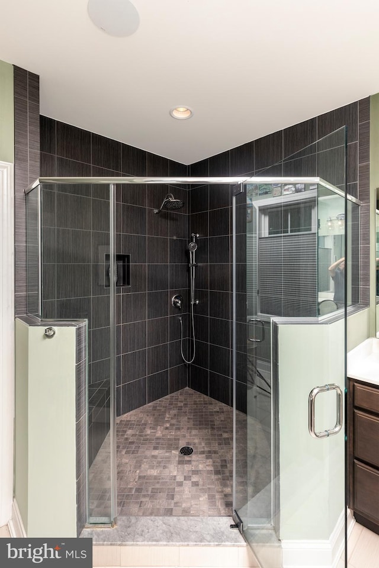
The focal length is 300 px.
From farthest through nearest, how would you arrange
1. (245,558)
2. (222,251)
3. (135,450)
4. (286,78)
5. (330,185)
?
(222,251)
(135,450)
(286,78)
(245,558)
(330,185)

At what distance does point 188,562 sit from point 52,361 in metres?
1.18

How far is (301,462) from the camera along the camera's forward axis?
115cm

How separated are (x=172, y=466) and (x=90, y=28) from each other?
8.44ft

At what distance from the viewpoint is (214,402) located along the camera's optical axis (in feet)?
10.2

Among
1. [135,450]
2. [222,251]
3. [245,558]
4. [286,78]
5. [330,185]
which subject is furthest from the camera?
[222,251]

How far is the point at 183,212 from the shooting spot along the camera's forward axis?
331cm

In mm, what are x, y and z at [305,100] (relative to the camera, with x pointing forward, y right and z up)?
(2064, 806, 1270)

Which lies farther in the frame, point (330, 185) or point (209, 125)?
point (209, 125)

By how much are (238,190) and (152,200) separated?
162 cm

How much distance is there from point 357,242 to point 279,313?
47.7 inches

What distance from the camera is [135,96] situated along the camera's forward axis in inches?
79.4

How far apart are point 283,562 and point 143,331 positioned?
2076 mm

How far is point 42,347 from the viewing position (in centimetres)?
145

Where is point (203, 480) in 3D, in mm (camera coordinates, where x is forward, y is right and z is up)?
(1904, 89, -1255)

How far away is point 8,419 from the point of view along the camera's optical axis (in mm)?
1652

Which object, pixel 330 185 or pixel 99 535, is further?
pixel 99 535

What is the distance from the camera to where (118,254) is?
6.60 feet

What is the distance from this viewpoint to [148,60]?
5.41 feet

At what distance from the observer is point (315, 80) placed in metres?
1.84

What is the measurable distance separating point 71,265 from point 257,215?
0.96 meters

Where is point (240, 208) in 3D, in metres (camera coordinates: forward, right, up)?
(1.58, 0.27, 0.40)

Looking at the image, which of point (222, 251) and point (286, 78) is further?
point (222, 251)
